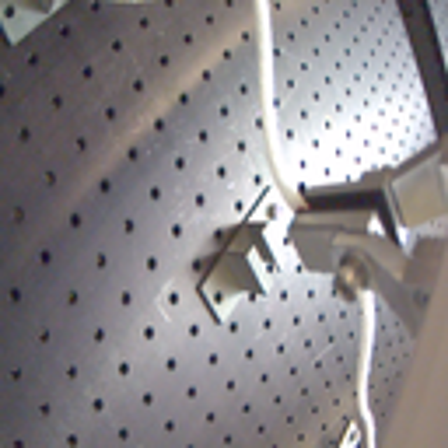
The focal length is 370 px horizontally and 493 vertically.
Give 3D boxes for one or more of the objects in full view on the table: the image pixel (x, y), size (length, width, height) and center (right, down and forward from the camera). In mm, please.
1. white metal bracket: [253, 253], [95, 46, 29], [29, 19, 275] mm

